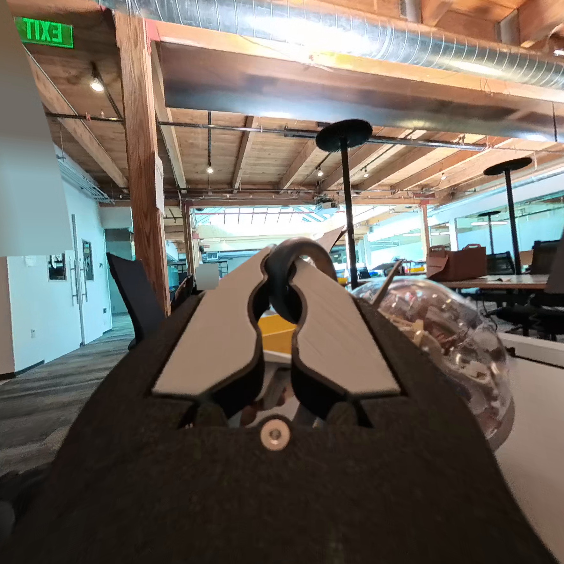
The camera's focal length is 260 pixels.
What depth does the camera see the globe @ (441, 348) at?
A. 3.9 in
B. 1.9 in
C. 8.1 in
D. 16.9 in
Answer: C. 8.1 in
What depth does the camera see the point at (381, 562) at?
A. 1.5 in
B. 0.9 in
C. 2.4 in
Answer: A. 1.5 in
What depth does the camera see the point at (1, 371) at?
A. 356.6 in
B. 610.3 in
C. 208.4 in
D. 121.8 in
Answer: D. 121.8 in
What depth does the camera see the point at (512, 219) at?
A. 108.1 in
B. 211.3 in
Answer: A. 108.1 in
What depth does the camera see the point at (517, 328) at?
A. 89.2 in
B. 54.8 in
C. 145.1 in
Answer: A. 89.2 in
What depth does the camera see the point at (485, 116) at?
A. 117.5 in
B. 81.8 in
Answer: A. 117.5 in
